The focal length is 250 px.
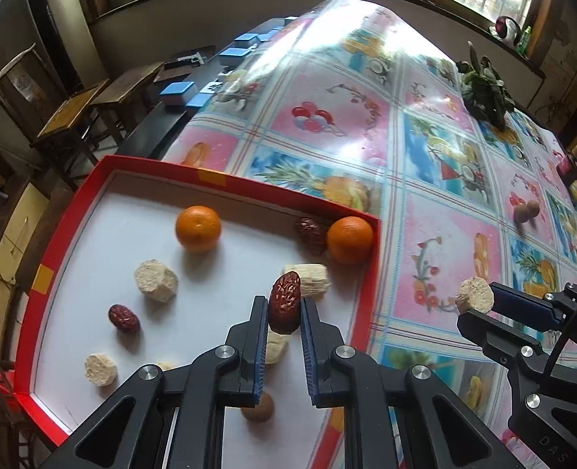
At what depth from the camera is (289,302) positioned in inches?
4.60

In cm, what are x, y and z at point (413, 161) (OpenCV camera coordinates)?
(13.9, -8.2, 24.5)

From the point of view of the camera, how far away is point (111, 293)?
6.29 inches

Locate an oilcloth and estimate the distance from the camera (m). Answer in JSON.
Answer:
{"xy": [440, 257], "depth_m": 0.196}

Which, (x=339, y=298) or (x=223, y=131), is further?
(x=223, y=131)

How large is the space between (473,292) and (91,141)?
6.659ft

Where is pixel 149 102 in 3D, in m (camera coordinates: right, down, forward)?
(-0.844, -0.825, 1.207)

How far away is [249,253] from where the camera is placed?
0.604 ft

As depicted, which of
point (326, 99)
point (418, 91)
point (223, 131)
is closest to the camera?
point (223, 131)

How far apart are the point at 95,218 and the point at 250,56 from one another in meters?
0.275

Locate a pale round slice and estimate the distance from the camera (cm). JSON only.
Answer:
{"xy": [475, 295], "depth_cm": 11.5}

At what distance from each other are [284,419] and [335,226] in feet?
0.454

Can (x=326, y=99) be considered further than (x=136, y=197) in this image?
Yes

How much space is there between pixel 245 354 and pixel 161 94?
32.6 centimetres

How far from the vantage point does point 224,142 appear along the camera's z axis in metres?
0.230

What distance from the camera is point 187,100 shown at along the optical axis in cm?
26.4

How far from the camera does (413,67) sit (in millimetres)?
319

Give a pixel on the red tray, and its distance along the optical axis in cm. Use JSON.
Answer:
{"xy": [221, 178], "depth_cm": 18.7}

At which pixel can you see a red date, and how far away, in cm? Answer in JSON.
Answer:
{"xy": [284, 302], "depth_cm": 11.6}

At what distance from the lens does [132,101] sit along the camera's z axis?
2.833 feet

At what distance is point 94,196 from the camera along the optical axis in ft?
0.622
